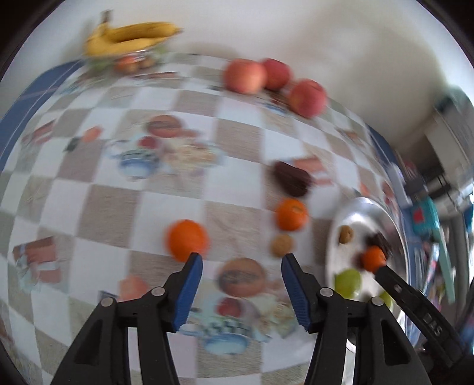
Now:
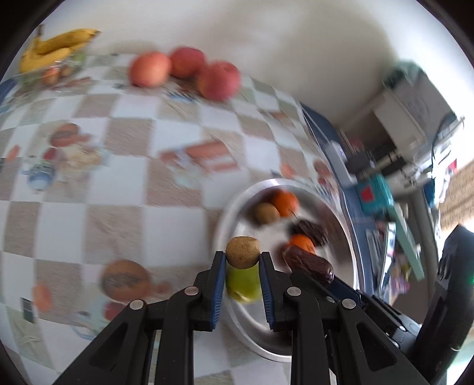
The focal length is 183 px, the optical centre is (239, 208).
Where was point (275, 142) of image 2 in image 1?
[355, 162]
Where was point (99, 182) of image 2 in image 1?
[216, 180]
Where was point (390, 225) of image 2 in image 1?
[434, 247]
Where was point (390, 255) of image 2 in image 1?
[430, 275]
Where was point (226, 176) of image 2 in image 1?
[324, 190]
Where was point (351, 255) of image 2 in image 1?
[406, 271]
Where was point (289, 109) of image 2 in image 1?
[359, 129]
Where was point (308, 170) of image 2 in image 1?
[378, 189]
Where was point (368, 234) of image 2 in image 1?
[416, 253]
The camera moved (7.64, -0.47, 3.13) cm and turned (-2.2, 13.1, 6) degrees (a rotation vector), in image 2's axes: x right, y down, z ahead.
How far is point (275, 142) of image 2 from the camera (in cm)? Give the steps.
Match in image 1: (355, 162)
Lens distortion: too large to triangulate
Estimated depth: about 29.4 cm
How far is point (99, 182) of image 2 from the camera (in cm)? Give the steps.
Match in image 1: (216, 180)
Lens distortion: too large to triangulate
Estimated depth: about 15.0 cm
